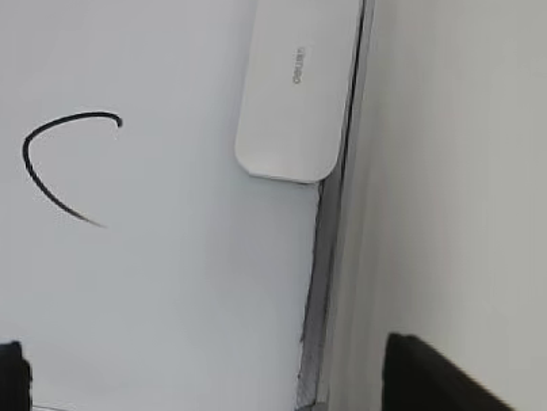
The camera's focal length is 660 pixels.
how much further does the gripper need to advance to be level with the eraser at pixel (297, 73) 33.5cm
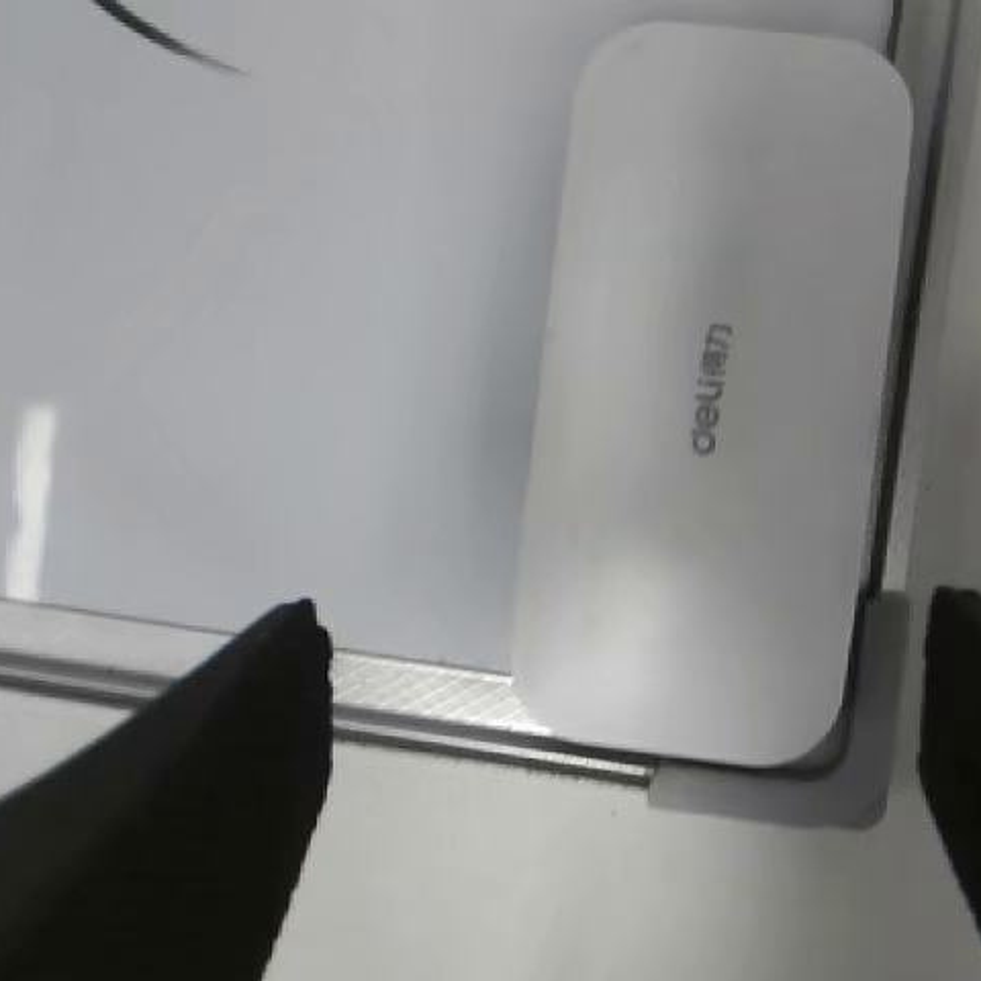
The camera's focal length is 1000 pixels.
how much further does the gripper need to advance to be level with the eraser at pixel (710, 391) 7.8cm
